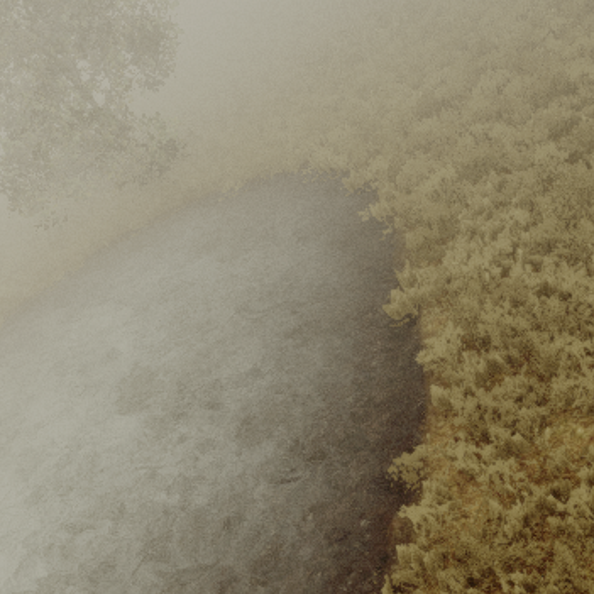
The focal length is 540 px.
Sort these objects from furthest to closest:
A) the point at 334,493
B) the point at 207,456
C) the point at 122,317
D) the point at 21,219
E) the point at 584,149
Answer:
the point at 21,219
the point at 122,317
the point at 584,149
the point at 207,456
the point at 334,493

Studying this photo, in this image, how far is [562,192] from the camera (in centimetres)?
786

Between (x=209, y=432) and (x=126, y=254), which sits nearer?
(x=209, y=432)

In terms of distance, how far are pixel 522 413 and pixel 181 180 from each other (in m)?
14.0

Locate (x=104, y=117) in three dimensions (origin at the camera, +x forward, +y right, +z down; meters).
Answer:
(15.10, -5.18, -4.68)

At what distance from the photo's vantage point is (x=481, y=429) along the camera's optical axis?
5.67 m

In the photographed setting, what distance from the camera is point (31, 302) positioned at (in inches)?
662

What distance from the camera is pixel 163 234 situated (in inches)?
631

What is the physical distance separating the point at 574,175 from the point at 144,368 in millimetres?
7984

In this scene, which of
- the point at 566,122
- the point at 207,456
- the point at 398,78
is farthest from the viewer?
the point at 398,78

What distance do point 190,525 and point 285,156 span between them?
35.7 feet

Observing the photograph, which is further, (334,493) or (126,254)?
(126,254)

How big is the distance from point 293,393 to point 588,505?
4229mm

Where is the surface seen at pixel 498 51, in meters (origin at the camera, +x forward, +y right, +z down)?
(14.44, 4.98, -5.97)

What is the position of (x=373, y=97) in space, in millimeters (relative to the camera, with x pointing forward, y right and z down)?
(14936, 1961, -5087)

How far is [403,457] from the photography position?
5.62 meters

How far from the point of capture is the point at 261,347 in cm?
925

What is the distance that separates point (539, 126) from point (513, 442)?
649cm

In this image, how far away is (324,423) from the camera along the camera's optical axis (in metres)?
7.12

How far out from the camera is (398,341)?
7748 mm

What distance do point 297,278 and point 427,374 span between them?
4.16 metres

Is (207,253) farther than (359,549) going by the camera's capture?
Yes
